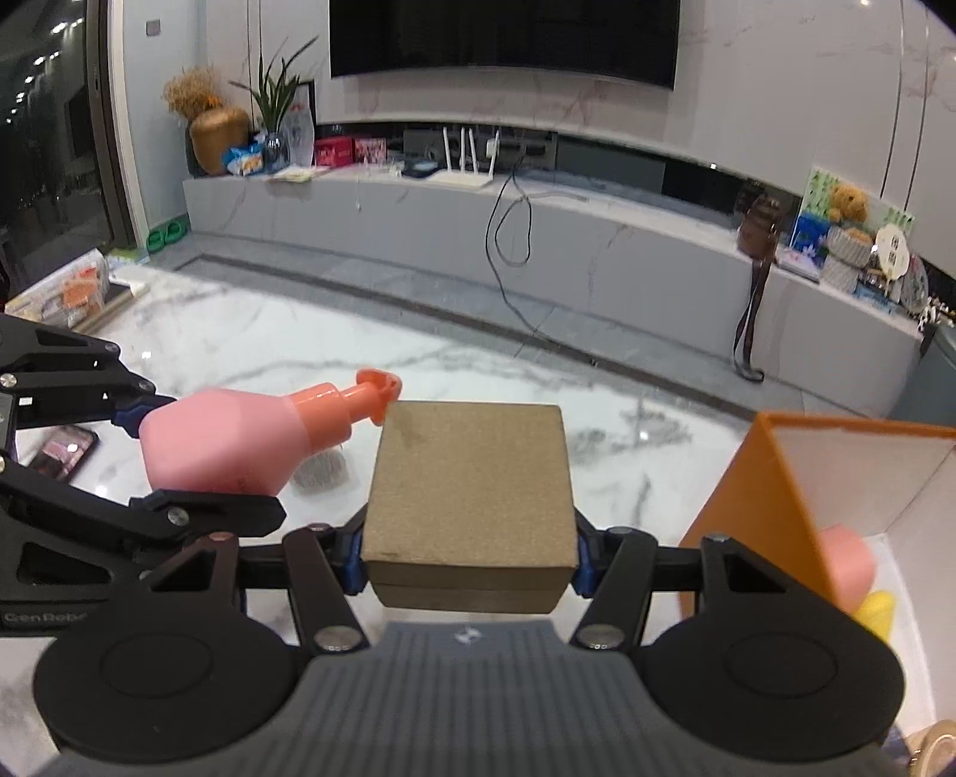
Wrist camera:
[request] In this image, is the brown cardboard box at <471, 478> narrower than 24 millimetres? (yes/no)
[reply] no
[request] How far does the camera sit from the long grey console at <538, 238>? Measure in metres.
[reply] 1.180 metres
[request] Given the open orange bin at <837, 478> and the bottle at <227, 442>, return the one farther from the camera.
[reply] the open orange bin
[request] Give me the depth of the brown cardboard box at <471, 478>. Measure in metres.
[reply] 0.111 metres
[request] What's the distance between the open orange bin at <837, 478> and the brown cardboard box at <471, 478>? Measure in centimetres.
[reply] 22.5 centimetres
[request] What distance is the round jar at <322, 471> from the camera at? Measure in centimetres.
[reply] 26.4 centimetres
